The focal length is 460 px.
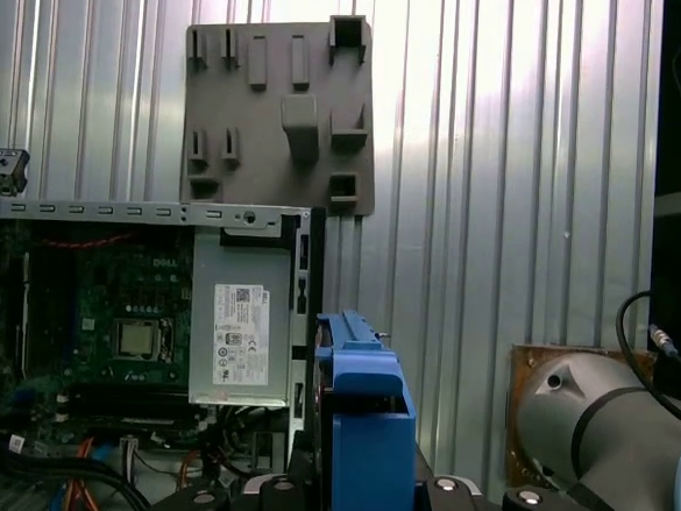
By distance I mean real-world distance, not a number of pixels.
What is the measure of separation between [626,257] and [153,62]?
0.58 metres

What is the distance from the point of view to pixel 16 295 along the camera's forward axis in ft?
1.58

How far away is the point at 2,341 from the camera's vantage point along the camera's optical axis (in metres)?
0.48

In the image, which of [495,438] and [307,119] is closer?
[307,119]

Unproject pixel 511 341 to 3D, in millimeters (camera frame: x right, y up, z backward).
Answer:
(192, -97, -520)

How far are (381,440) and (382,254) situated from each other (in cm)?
41.1

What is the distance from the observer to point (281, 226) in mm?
344

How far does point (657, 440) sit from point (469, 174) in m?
0.31

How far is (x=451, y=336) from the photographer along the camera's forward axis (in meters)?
0.52

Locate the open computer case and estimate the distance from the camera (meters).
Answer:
(246, 217), 0.344 meters

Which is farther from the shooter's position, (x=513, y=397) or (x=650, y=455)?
(x=513, y=397)

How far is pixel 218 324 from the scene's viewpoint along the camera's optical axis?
35.3 centimetres

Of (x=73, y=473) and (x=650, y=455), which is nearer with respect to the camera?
(x=650, y=455)

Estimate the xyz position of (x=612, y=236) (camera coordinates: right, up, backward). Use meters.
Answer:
(0.310, 0.021, -0.529)

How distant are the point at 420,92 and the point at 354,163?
113 millimetres

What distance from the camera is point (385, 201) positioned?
20.48 inches

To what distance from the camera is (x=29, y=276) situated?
41.8cm

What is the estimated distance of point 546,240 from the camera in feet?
1.72

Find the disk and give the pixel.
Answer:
(363,425)
